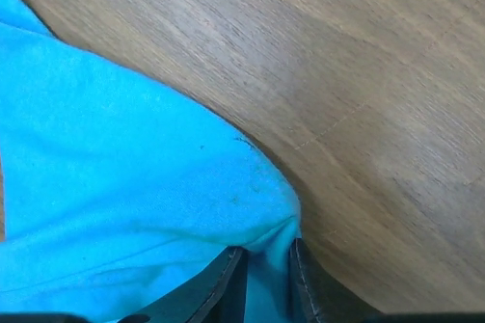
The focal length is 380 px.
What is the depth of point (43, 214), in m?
0.16
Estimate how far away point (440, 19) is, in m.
0.14
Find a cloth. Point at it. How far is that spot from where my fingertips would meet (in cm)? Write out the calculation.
Where the fingertips would meet: at (267, 247), depth ≈ 14.9 cm
Cloth: at (131, 185), depth ≈ 15.8 cm
Forward = object depth - fingertip depth = 15.8 - 14.9 = 0.9 cm
Right of the fingertips ≈ -5.7 cm
Down from the fingertips ≈ -2.5 cm
Distance = sqrt(forward^2 + right^2 + down^2) = sqrt(0.9^2 + (-5.7)^2 + (-2.5)^2) = 6.3 cm
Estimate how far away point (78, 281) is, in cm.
16.2
